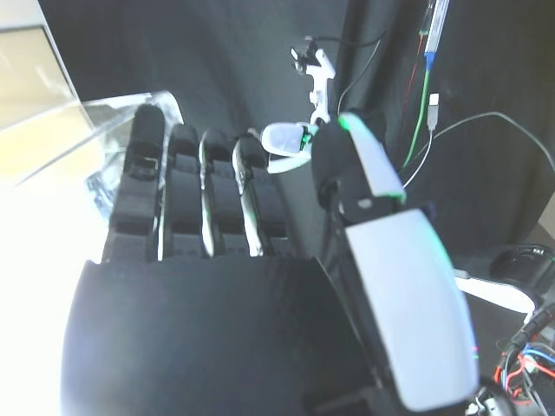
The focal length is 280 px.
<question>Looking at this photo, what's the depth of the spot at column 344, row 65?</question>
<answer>Approx. 61.9 cm</answer>
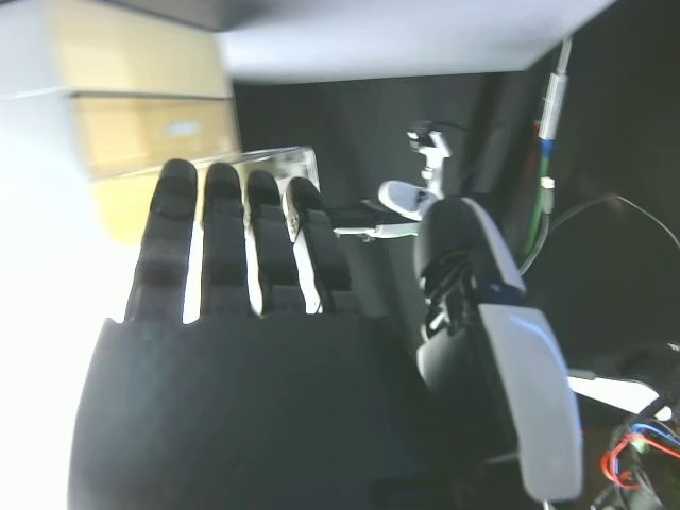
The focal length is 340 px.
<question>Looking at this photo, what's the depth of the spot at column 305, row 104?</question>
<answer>Approx. 80.6 cm</answer>
